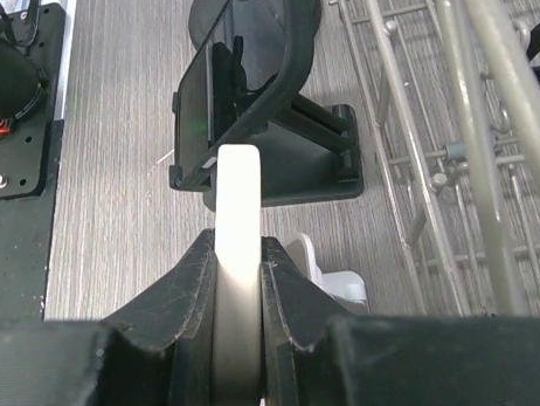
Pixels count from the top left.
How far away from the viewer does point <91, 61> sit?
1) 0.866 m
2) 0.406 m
2
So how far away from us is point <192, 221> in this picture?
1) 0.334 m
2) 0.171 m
1
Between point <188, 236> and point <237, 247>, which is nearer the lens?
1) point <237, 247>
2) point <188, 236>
1
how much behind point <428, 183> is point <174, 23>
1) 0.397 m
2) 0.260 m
2
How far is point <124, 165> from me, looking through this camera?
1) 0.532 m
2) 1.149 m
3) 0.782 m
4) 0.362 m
4
